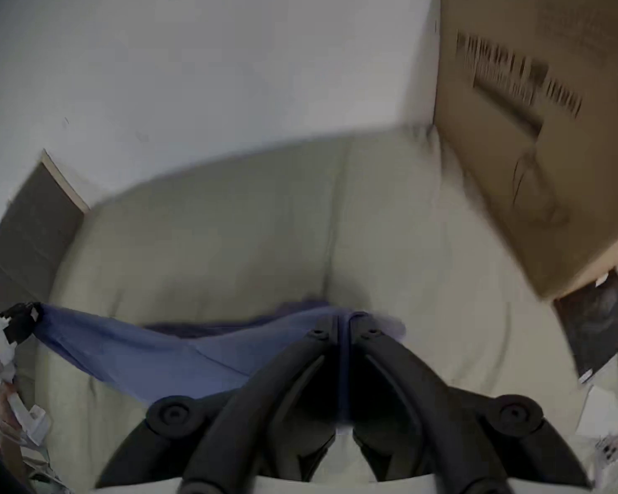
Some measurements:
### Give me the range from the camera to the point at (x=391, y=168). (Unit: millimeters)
489 mm

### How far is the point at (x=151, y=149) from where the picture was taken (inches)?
25.7 in

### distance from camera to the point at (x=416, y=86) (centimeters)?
51.0 cm

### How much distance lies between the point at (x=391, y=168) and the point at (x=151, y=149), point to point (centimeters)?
76.3 cm

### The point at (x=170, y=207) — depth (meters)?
0.587 m

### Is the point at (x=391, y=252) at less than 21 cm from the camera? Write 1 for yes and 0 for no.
0

